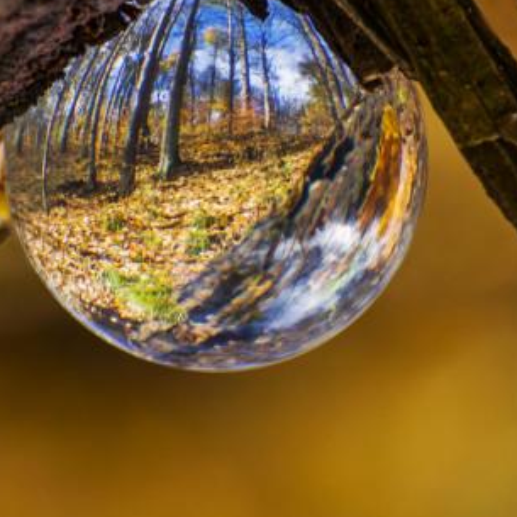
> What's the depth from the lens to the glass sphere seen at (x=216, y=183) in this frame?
28.5 centimetres
